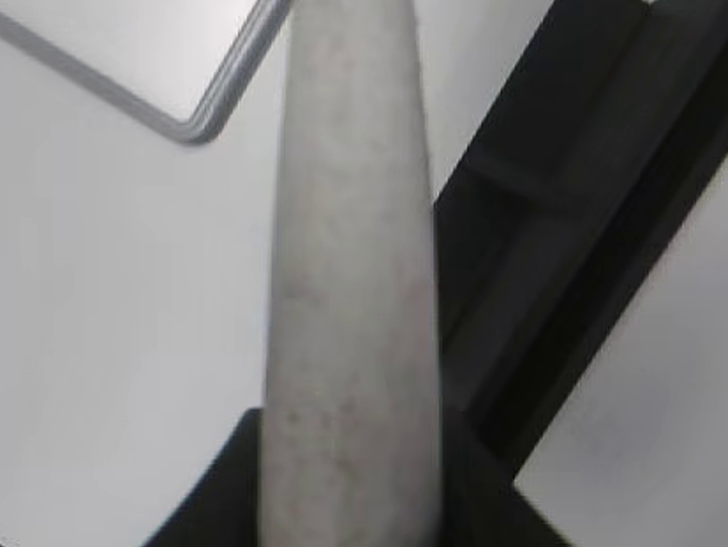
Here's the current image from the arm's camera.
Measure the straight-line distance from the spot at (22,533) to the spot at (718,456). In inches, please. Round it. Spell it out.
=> Eleven inches.
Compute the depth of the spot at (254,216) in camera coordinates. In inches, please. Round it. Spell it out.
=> Thirteen inches.
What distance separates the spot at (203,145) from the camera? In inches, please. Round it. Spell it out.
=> Thirteen inches.
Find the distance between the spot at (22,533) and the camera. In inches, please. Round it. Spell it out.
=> Fourteen inches.
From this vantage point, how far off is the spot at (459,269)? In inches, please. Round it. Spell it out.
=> Twelve inches.
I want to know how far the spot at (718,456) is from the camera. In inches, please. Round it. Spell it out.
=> Thirteen inches.
